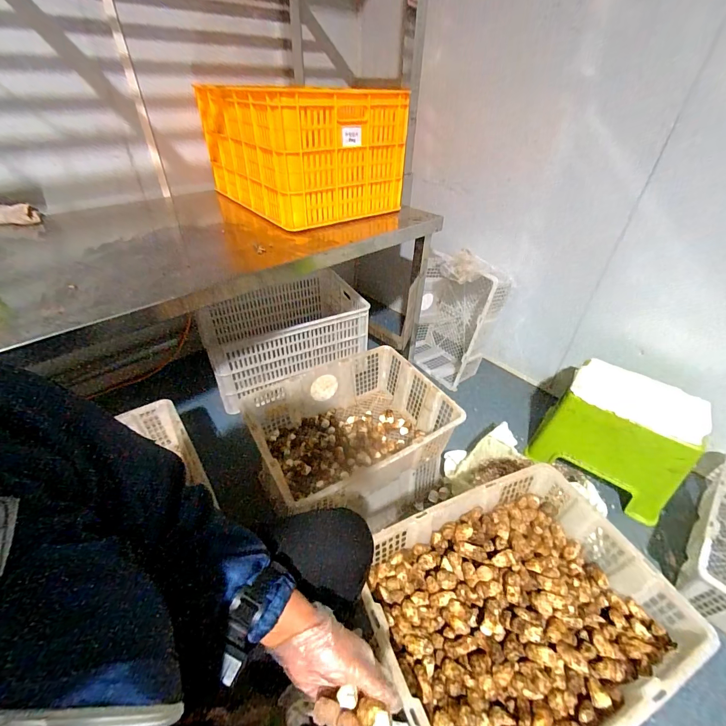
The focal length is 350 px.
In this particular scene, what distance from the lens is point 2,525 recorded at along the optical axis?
14.0cm

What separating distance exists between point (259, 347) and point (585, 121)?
1.24 m

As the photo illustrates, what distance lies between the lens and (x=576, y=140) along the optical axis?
3.681ft

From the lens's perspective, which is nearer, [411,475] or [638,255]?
[411,475]

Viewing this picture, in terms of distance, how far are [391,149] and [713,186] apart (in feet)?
2.85

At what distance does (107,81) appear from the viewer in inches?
35.96

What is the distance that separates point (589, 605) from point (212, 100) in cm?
142.2

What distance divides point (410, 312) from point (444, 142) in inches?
25.22

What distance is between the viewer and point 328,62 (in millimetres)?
1200

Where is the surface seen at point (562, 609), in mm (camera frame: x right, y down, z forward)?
(327, 403, 575)

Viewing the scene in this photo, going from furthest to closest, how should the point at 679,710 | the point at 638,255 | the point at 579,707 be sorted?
the point at 638,255 > the point at 679,710 > the point at 579,707

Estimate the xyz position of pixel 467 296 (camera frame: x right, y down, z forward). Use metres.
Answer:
(0.424, -0.272, 1.431)

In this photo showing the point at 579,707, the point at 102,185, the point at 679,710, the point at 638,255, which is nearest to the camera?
the point at 579,707

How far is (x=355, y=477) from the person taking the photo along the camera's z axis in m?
0.75

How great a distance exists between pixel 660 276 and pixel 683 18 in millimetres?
629

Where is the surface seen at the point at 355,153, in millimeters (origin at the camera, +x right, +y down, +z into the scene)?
(-18, -538, 902)

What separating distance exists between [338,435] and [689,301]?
109.5 centimetres

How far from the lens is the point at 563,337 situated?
133.9 centimetres

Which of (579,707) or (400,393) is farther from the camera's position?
(400,393)

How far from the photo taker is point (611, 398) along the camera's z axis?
0.98 m

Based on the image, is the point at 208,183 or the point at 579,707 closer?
the point at 579,707

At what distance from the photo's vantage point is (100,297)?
1094mm

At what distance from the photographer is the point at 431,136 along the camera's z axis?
1.30 metres
